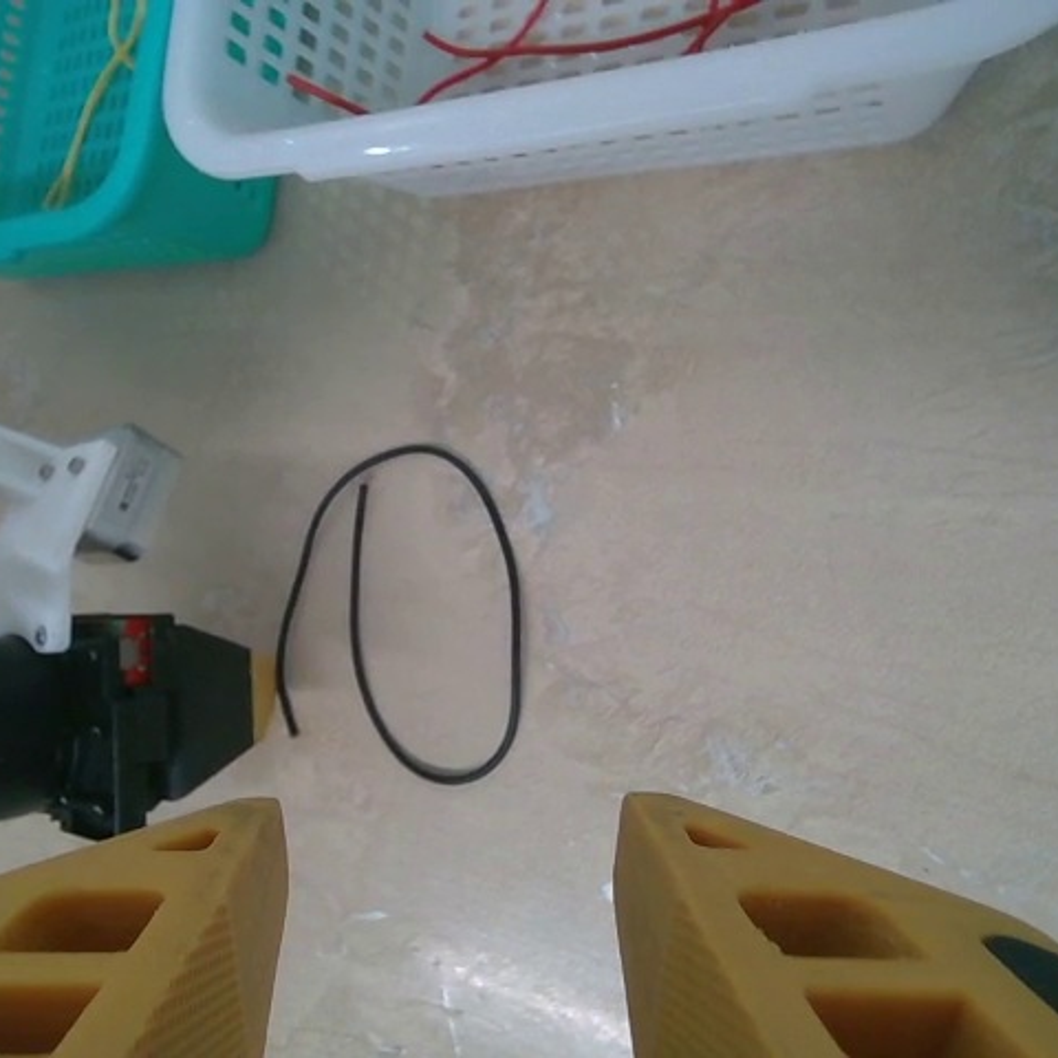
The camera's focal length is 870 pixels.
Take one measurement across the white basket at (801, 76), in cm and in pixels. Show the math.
Physical size ≈ 23.6 cm
Edge pixels: (166, 96), (953, 96)
Size in pixels = 953 - 166 = 787 px
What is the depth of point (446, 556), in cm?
33.4
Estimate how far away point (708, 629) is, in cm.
28.4
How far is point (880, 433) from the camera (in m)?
0.267
